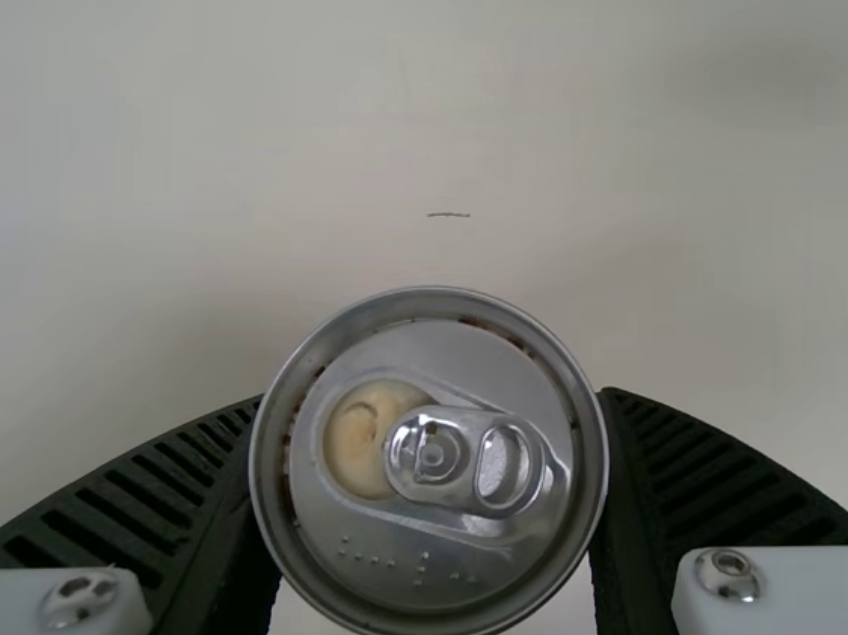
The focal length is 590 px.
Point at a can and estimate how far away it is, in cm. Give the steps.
Location: (427, 459)
Edge pixels: (301, 595), (557, 339)
Apparent size = √((557 - 301)² + (595 - 339)²) = 362 px
Physical size ≈ 6.0 cm
Depth = focal length × physical size / apparent size = 590 × 6.0 / 362 = 9.8 cm
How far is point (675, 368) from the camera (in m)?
0.297
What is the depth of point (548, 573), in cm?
9.3
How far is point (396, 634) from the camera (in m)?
0.090
